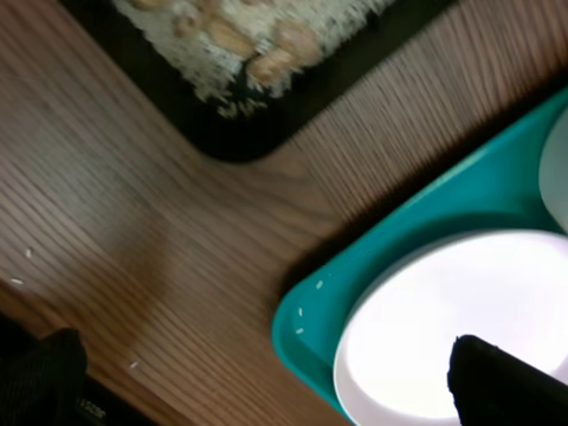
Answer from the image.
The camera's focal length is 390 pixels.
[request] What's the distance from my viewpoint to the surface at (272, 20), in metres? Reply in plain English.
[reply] The image puts the surface at (272, 20) at a depth of 0.167 m.
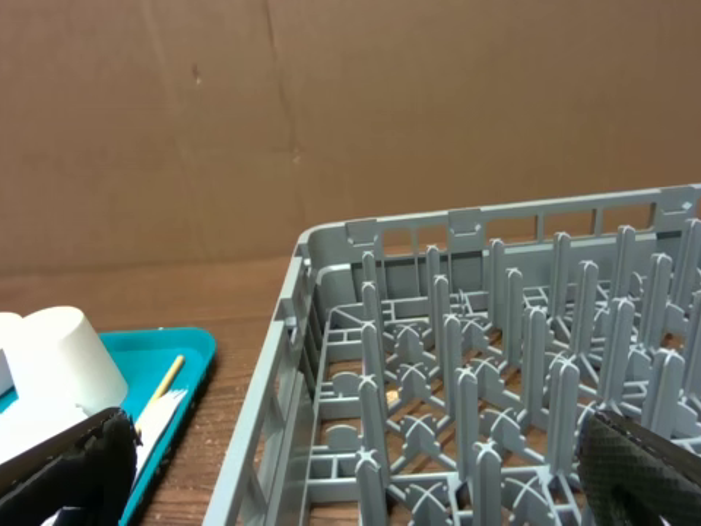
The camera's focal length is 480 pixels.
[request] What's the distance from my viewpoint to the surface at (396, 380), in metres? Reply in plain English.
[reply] The image puts the surface at (396, 380) at a depth of 0.379 m.
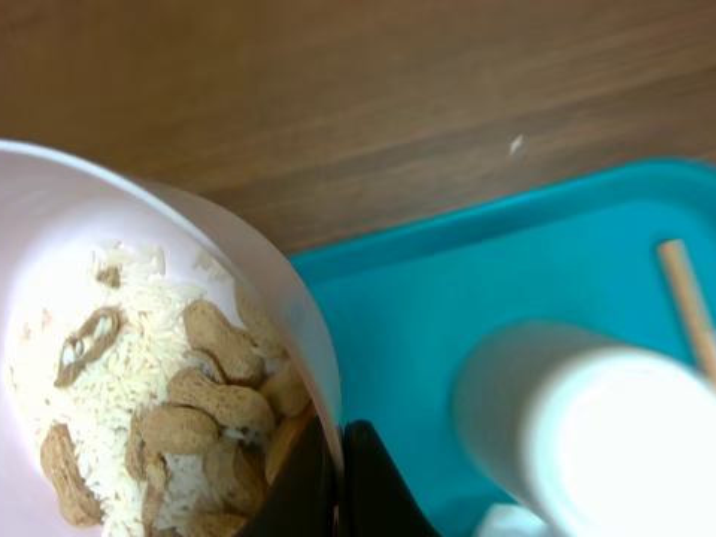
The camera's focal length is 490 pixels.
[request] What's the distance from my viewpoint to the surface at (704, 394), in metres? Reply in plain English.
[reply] The image puts the surface at (704, 394) at a depth of 0.132 m.
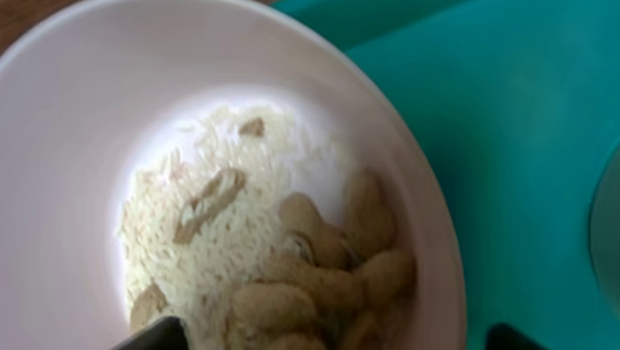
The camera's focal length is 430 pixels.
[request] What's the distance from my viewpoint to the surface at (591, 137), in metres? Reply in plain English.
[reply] The image puts the surface at (591, 137) at a depth of 0.104 m.
